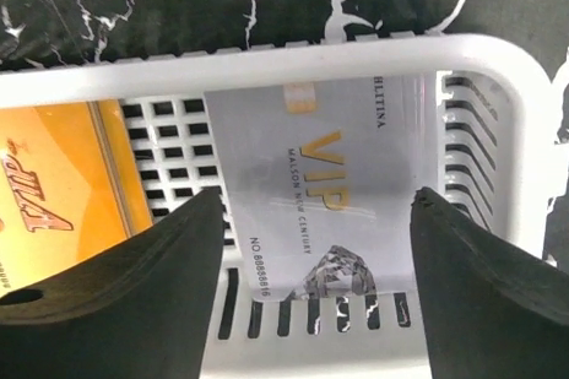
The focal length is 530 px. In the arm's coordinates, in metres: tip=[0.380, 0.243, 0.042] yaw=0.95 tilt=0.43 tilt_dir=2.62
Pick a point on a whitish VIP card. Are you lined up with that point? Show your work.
Whitish VIP card: pixel (326, 145)
Going straight down, the gripper lands at: (317, 177)
Offset right in the image ≈ 0.003 m
Offset up in the image ≈ 0.011 m
Image right, in the arm's axes = (cos(yaw), sin(yaw)) = (cos(0.95), sin(0.95)) = (0.582, 0.813)
Image up, in the arm's axes = (-sin(yaw), cos(yaw)) = (-0.813, 0.582)
Move = offset right * image right + offset up * image up = 0.003 * (0.582, 0.813) + 0.011 * (-0.813, 0.582) = (-0.007, 0.009) m
Goal = tip + move = (0.380, 0.243) + (-0.007, 0.009) = (0.373, 0.252) m
Distance to move = sqrt((-0.007)^2 + 0.009^2) = 0.011 m
Lined up (within 0.02 m)? 0.011 < 0.02, so yes
